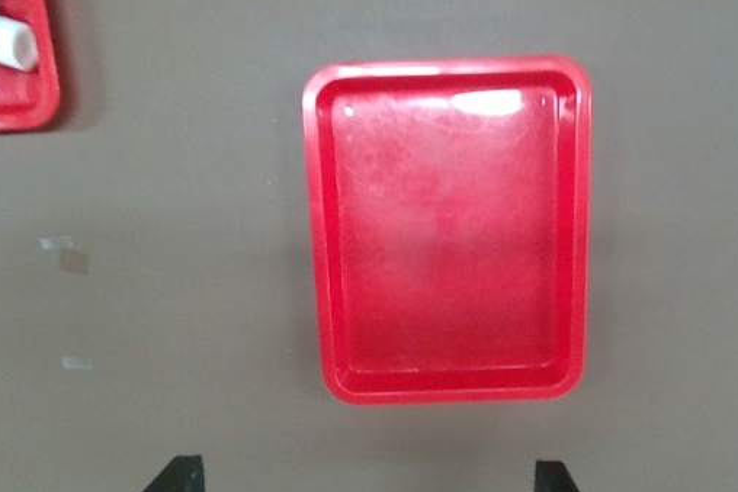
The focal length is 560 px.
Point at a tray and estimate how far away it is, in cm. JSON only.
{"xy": [320, 238], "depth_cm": 53.9}
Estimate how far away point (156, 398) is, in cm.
60.9
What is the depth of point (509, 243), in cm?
56.8
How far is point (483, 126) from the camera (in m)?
0.543
